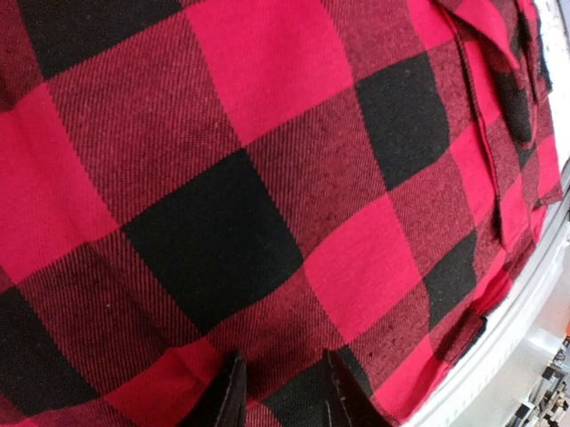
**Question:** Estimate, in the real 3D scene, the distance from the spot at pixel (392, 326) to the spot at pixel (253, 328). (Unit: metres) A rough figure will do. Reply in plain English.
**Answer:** The distance is about 0.06 meters.

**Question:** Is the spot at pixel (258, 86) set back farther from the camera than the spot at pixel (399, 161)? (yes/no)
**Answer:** No.

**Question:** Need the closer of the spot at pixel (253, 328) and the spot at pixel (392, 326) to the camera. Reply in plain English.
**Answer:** the spot at pixel (253, 328)

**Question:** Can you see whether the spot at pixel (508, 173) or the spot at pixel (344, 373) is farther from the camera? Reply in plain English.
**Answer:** The more distant is the spot at pixel (508, 173).

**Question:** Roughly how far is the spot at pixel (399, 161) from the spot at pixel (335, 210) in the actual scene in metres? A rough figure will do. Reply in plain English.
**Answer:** Just about 0.03 meters.

